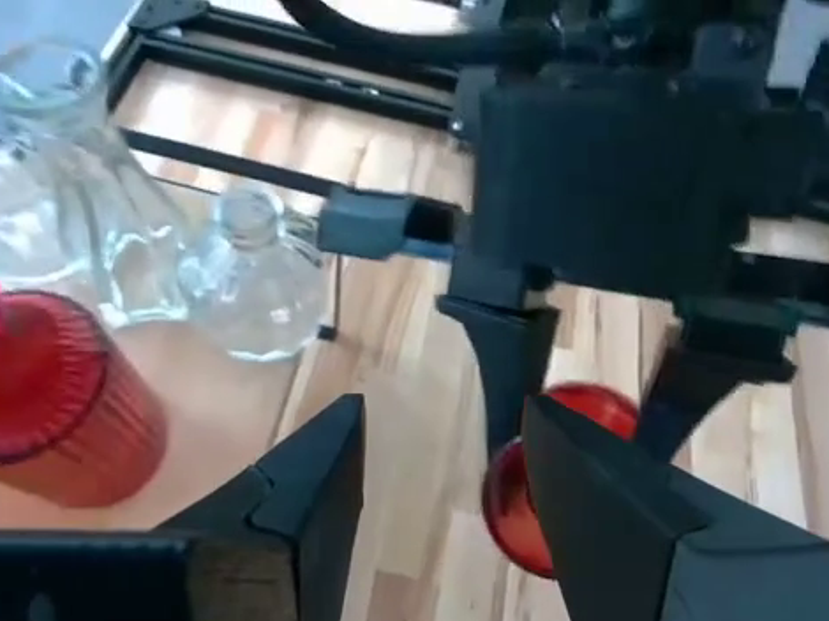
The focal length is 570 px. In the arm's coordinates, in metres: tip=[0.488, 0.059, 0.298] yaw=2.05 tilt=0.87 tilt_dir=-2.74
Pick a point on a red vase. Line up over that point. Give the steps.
Red vase: pixel (34, 410)
Where the gripper would land: (375, 577)
Offset right in the image: about -0.112 m
Offset up in the image: about 0.021 m
Image right, in the arm's axes = (cos(yaw), sin(yaw)) = (cos(2.05), sin(2.05)) = (-0.461, 0.887)
Image up, in the arm's axes = (-sin(yaw), cos(yaw)) = (-0.887, -0.461)
Move = offset right * image right + offset up * image up = -0.112 * (-0.461, 0.887) + 0.021 * (-0.887, -0.461) = (0.033, -0.109) m
New position = tip + move = (0.488, 0.059) + (0.033, -0.109) = (0.521, -0.050) m
Distance to move = sqrt(0.033^2 + (-0.109)^2) = 0.114 m
Already lined up (within 0.02 m)? 0.114 >= 0.02, so no
